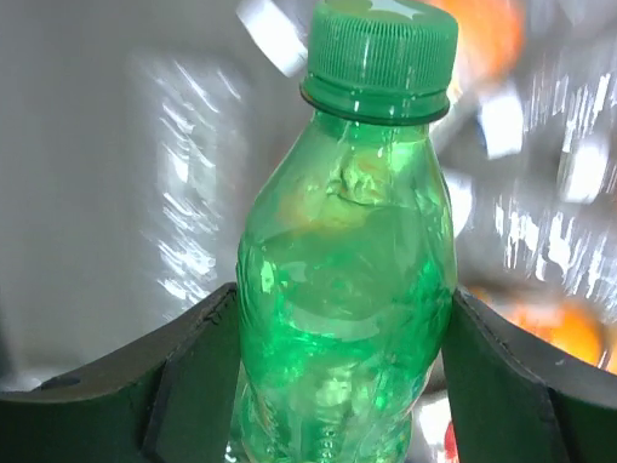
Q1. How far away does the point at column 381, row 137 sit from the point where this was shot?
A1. The depth is 9.7 cm.

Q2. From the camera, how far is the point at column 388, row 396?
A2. Roughly 12.0 cm from the viewpoint.

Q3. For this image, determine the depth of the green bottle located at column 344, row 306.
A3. Around 10.4 cm.

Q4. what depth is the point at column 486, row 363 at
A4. I'd estimate 9.3 cm.

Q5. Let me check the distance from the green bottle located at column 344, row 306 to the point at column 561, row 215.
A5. approx 24.2 cm

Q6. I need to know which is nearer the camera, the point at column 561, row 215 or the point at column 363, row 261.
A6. The point at column 363, row 261.

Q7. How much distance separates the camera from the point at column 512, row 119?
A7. Its depth is about 27.7 cm.

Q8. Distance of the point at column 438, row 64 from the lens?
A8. Roughly 9.1 cm.

